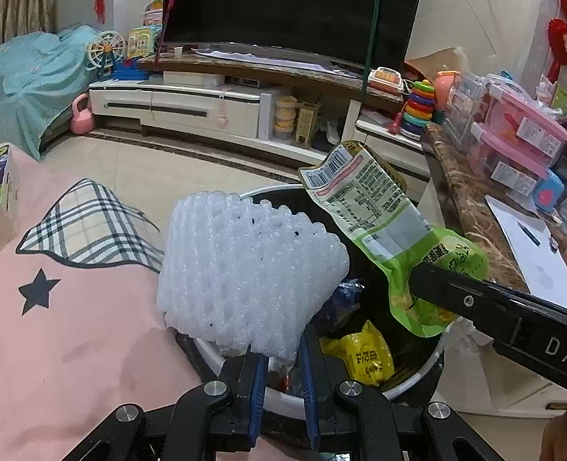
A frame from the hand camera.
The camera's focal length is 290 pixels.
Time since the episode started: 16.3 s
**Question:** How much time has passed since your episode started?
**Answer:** 16.3 s have passed since the episode started.

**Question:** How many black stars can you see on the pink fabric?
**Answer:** You can see one black star on the pink fabric.

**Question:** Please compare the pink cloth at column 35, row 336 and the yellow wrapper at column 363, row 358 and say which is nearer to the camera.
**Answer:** pink cloth

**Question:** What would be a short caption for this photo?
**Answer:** Packaging and wrappers in a round bin

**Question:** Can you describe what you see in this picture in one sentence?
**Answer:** A wrist or gripper camera looks down at a round, dark-lined bin holding wrappers and packaging, with a pink cloth on the left and a cluttered room with a low white cabinet behind.

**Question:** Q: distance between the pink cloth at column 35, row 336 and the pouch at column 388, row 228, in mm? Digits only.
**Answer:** 256

